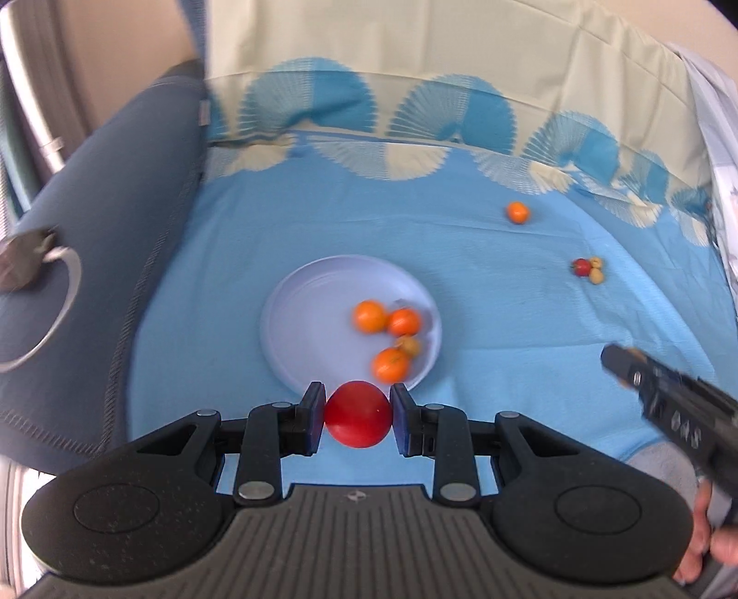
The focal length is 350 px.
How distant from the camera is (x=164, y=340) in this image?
0.352 meters

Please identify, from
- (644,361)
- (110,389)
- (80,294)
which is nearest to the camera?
(644,361)

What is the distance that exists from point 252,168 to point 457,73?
0.420m

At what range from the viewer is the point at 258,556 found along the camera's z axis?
1.67 inches

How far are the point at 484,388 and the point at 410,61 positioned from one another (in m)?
0.551

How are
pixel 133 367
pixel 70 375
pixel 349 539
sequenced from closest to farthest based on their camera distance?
pixel 349 539 → pixel 70 375 → pixel 133 367

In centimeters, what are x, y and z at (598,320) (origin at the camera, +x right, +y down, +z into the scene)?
(36.0, 1.7, 42.8)

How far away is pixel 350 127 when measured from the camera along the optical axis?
0.589m

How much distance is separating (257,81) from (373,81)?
207 millimetres

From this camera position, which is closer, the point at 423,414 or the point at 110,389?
the point at 423,414

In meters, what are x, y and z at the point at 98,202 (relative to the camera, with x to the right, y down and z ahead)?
(-0.307, -0.125, 0.302)

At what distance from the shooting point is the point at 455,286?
1.460ft

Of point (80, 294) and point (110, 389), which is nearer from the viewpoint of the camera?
point (80, 294)

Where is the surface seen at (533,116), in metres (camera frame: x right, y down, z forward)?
(0.357, -0.397, 0.561)

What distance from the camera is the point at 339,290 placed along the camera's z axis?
0.418 metres

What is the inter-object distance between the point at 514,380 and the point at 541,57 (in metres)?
0.610

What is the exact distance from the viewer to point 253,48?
45.1cm

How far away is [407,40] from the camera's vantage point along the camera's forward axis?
1.527 feet

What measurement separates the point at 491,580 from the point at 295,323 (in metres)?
0.363

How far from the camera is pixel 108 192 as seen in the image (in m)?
0.316

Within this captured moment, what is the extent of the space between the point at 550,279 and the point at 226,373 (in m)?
0.467

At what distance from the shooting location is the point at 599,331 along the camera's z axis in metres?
0.416
